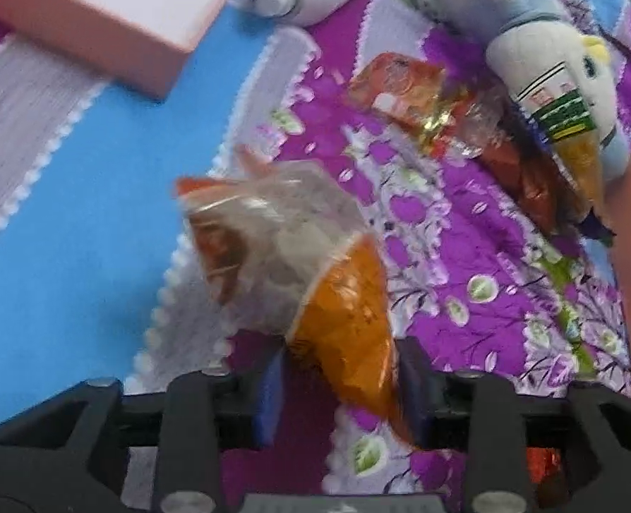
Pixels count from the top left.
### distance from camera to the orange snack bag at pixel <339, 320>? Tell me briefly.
About 13.5cm.

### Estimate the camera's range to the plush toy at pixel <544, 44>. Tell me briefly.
The depth is 38.9cm.

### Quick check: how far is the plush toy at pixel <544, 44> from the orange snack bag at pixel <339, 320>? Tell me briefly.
Straight line: 36.9cm.

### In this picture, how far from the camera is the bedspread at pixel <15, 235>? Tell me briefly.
Around 16.3cm.

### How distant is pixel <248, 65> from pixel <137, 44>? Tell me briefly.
Just about 9.5cm.

